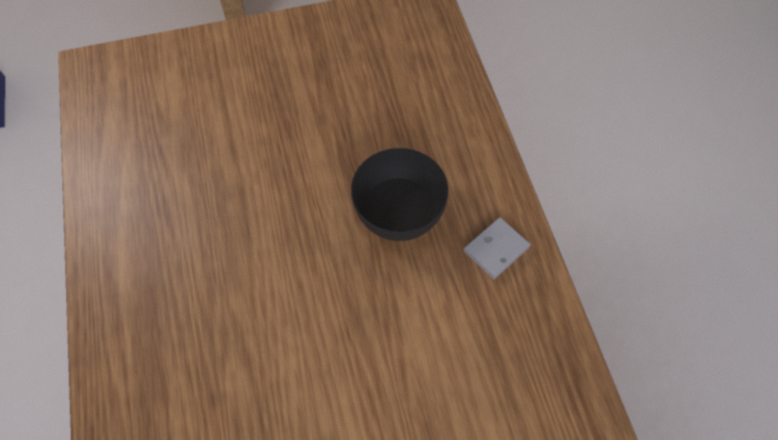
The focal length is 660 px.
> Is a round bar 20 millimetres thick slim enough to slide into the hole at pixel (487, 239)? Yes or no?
no
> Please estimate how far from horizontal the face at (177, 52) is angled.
0°
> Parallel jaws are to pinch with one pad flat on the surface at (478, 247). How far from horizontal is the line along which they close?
90°
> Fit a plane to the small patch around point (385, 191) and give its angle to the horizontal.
0°
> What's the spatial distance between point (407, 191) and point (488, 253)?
168 millimetres
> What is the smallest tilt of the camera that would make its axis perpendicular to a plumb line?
62°
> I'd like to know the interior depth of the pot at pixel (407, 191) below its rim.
63 millimetres
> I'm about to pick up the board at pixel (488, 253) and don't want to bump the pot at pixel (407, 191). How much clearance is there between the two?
57 millimetres
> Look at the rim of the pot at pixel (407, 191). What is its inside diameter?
147 millimetres
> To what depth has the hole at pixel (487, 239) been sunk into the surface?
4 millimetres
